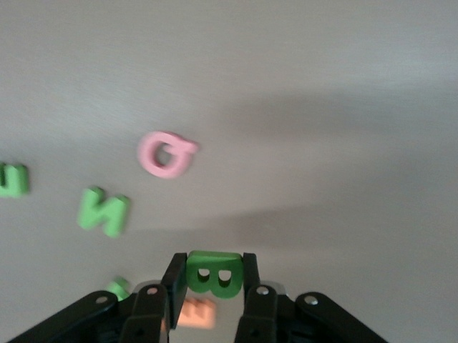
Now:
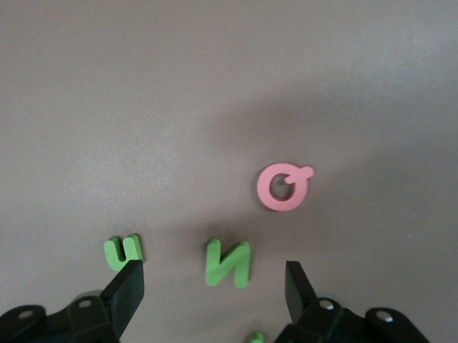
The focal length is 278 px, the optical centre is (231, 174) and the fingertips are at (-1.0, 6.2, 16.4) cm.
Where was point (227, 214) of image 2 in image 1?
[110, 166]
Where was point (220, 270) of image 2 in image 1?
[94, 218]
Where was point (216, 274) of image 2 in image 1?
[90, 220]
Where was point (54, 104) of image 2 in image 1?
out of view
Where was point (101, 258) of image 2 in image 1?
out of view
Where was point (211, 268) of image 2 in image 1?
[86, 213]
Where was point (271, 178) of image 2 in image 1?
[155, 144]
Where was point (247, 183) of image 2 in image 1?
[132, 143]
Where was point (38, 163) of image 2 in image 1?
out of view
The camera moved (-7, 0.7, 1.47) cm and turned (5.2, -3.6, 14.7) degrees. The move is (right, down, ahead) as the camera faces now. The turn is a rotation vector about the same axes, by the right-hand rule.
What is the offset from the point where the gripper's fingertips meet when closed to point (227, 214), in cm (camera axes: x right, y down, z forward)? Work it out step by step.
In image 1: (110, 166)
Lens distortion: small
Corrected for the turn = (110, 166) rotated by (-5.2, 3.6, -14.7) degrees = (134, 219)
Shift in x = 134 - 227 = -93 px
Pixels from centre = 134 - 231 = -97 px
Depth = (focal length * move right - pixels from centre * move ahead) / shift = (278 * (-7) - (-97) * 1.47) / (-93) = (-1946 - (-142.59)) / (-93) = -1803.41 / (-93) = 19.4 cm
Right of the camera = (x - centre x) * depth / focal length = (227 - 231) * 19.4 / 278 = -0.3 cm
Down from the camera = (y - centre y) * depth / focal length = (214 - 174) * 19.4 / 278 = 2.8 cm
From the fingertips = (right, down, depth) - fingertips = (-0.3, 2.8, 19.4) - (-1.0, 6.2, 16.4) = (0.7, -3.4, 3.0) cm
Between the fingers? no
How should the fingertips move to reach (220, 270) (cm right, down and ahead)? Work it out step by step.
In image 1: (94, 218)
Lens distortion: small
Corrected for the turn = (94, 218) rotated by (-5.2, 3.6, -14.7) degrees = (131, 274)
Shift in x = 131 - 220 = -89 px
Pixels from centre = 131 - 231 = -100 px
Depth = (focal length * move right - pixels from centre * move ahead) / shift = (278 * (-7) - (-100) * 1.47) / (-89) = (-1946 - (-147)) / (-89) = -1799 / (-89) = 20.2 cm
Right of the camera = (x - centre x) * depth / focal length = (220 - 231) * 20.2 / 278 = -0.8 cm
Down from the camera = (y - centre y) * depth / focal length = (270 - 174) * 20.2 / 278 = 7.0 cm
From the fingertips = (right, down, depth) - fingertips = (-0.8, 7.0, 20.2) - (-1.0, 6.2, 16.4) = (0.2, 0.8, 3.8) cm
Between the fingers? no
